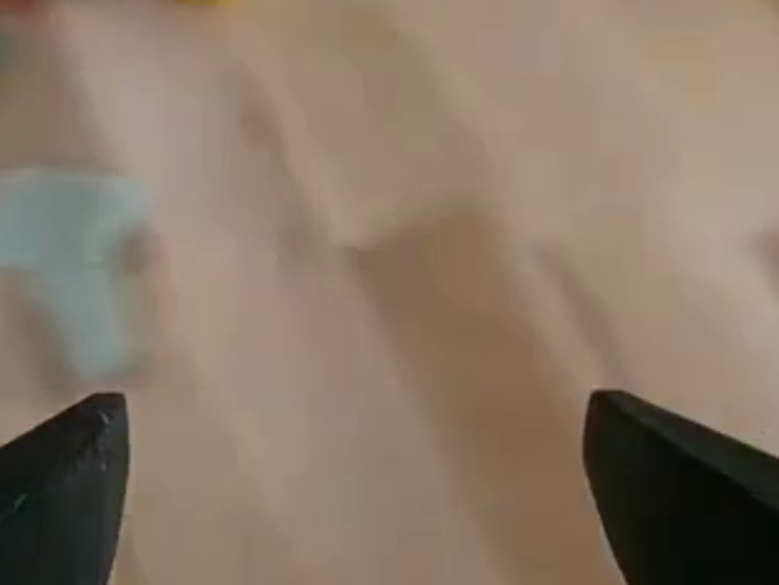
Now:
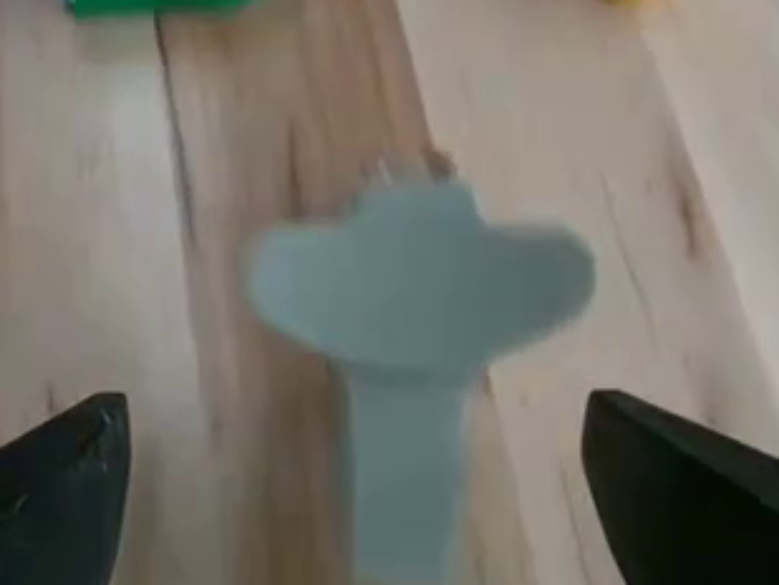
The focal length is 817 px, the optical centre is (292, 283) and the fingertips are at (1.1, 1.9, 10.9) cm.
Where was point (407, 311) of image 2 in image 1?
[39, 239]
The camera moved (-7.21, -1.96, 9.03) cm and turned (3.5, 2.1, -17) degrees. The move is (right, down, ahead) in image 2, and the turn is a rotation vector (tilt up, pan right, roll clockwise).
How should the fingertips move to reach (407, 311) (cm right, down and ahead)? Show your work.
In image 1: (39, 239)
Lens distortion: small
Corrected for the turn = (39, 239) rotated by (-3.5, -2.1, 17) degrees = (24, 211)
Disparity in x = 24 − 407 = -383 px
Pixels from centre = 24 − 292 = -268 px
Depth = (focal length × move right − pixels from centre × move ahead) / disparity = (817 × (-7.21) − (-268) × 9.03) / (-383) = (-5890.57 − (-2420.04)) / (-383) = -3470.53 / (-383) = 9.1 cm
Right of the camera = (x − centre x) × depth / focal length = (407 − 292) × 9.1 / 817 = 1.3 cm
Down from the camera = (y − centre y) × depth / focal length = (311 − 283) × 9.1 / 817 = 0.3 cm
From the fingertips = (right, down, depth) − fingertips = (1.3, 0.3, 9.1) − (1.1, 1.9, 10.9) = (0.2, -1.6, -1.8) cm
Between the fingers? no
